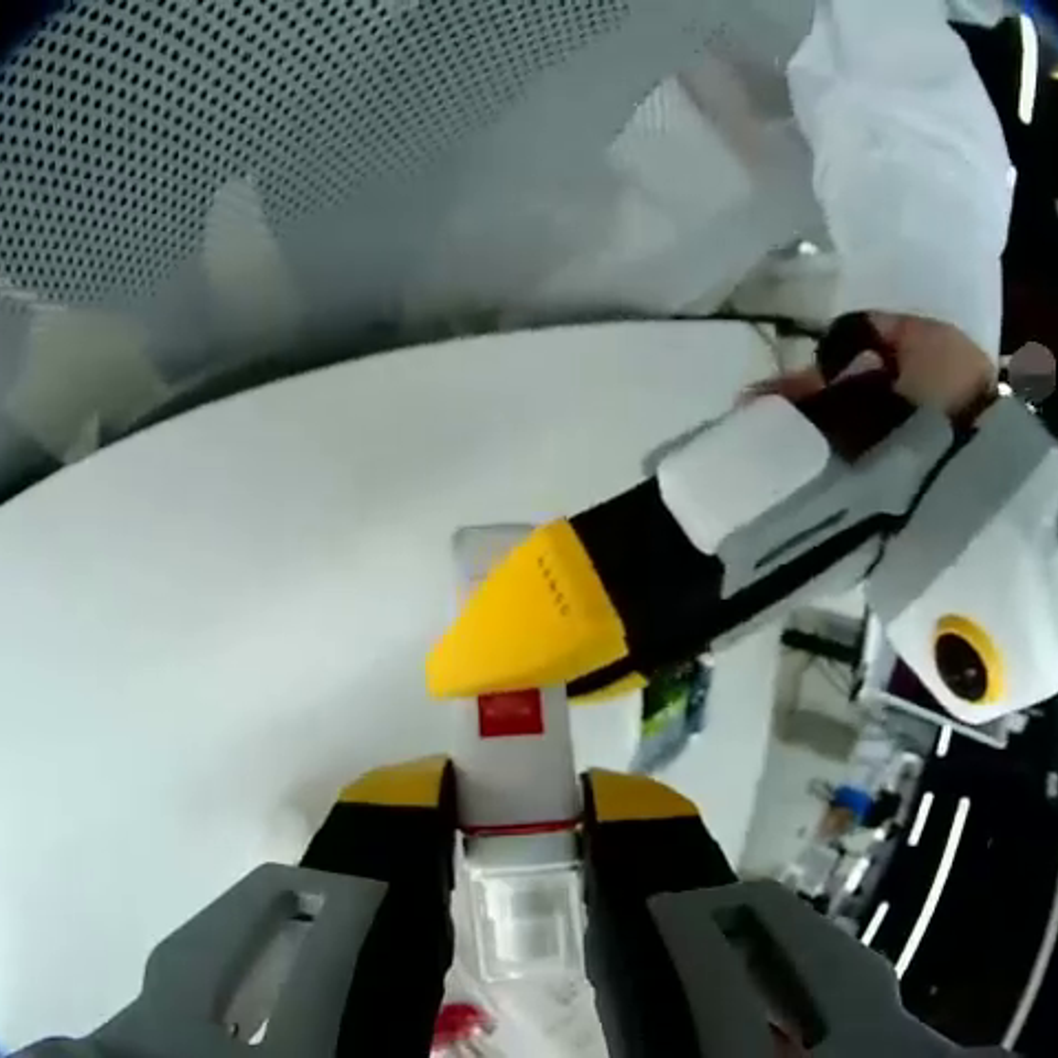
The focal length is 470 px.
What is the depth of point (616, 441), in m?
0.276
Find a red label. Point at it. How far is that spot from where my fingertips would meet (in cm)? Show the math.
Where the fingertips would meet: at (563, 741), depth ≈ 12.8 cm
Red label: at (508, 715), depth ≈ 10.4 cm
Ahead = object depth − fingertip depth = 10.4 − 12.8 = -2.4 cm
Right of the fingertips ≈ -1.5 cm
Down from the fingertips ≈ -1.7 cm
Straight-line distance = √(ahead² + right² + down²) = √((-2.4)² + (-1.5)² + (-1.7)²) = 3.3 cm
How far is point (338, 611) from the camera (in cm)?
18.5
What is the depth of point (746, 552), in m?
0.078
